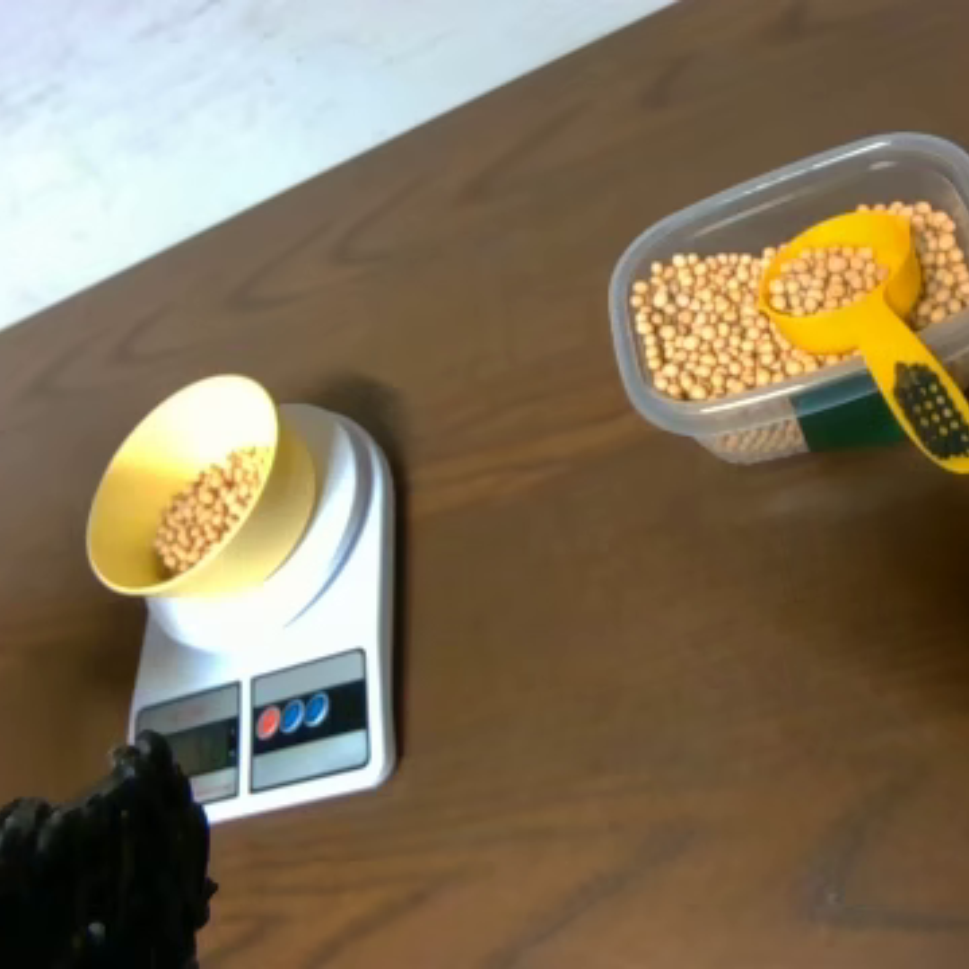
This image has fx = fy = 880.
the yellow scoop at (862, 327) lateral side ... right
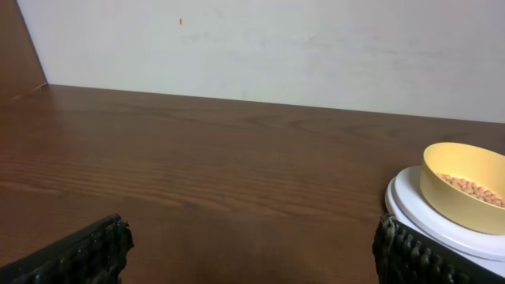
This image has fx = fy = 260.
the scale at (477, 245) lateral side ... right
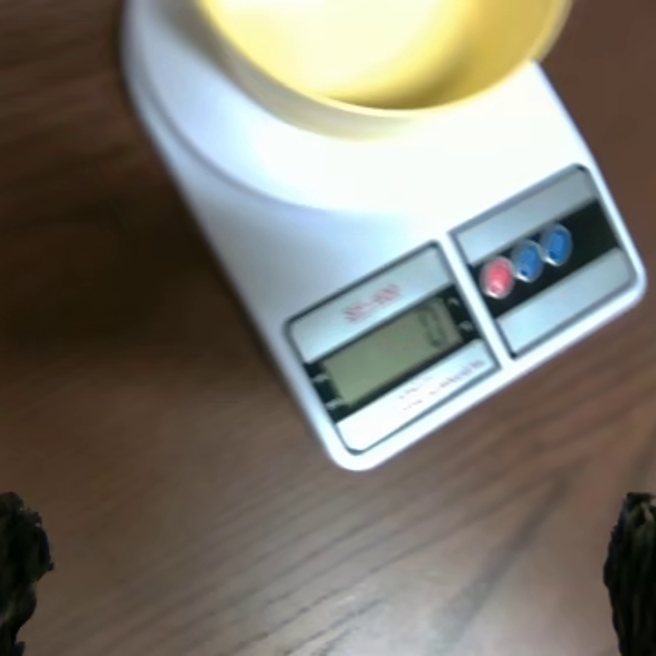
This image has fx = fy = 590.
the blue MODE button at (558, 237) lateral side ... right
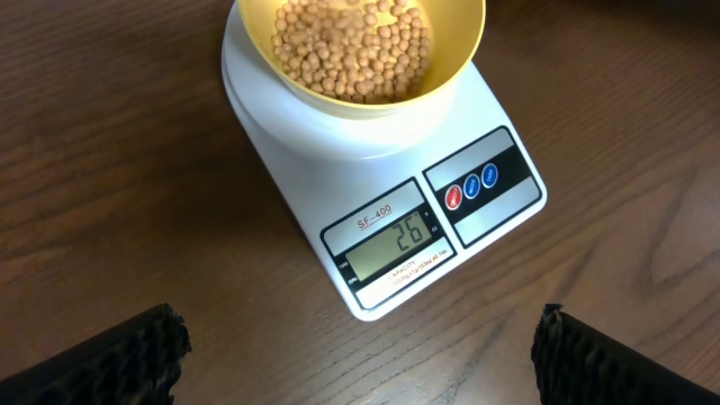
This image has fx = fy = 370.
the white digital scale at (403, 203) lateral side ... right
